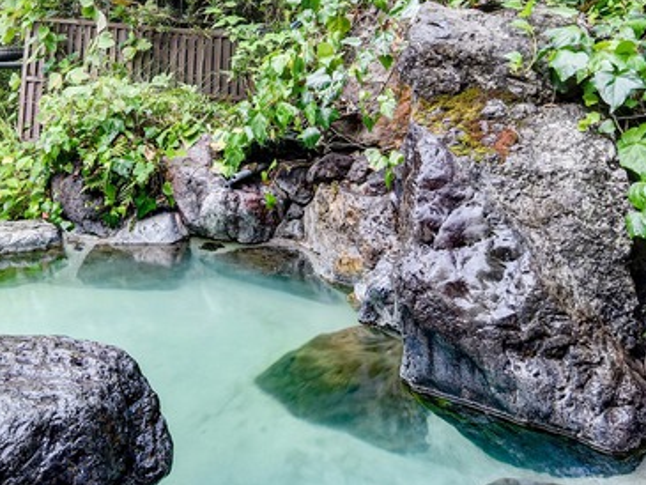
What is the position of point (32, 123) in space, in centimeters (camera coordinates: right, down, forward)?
(-308, -125, 597)

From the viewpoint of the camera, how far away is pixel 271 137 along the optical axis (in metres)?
4.77

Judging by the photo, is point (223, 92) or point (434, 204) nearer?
point (434, 204)

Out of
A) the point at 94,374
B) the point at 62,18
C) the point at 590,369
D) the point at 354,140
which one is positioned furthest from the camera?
the point at 62,18

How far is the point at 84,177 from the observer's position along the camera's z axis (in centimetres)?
542

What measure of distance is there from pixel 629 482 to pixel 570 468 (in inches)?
7.5

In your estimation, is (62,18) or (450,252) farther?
(62,18)

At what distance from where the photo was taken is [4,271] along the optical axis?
15.4 feet

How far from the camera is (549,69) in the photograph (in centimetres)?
333

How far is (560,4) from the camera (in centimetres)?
342

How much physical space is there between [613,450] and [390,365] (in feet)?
3.44

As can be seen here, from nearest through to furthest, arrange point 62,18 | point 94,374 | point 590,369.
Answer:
point 94,374 < point 590,369 < point 62,18

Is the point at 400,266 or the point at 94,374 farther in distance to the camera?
the point at 400,266

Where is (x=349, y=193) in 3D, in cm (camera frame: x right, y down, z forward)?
(15, -39, 481)

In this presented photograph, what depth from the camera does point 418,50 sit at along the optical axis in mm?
3418

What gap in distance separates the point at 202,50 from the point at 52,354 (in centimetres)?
491

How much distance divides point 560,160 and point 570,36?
1.99 feet

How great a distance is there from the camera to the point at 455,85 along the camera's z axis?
11.0 ft

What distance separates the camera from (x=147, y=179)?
532 centimetres

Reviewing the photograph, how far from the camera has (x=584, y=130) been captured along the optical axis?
319cm

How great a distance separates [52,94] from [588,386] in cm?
508

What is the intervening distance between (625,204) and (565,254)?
33cm

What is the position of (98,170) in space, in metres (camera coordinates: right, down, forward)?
(-2.08, -0.65, 5.36)
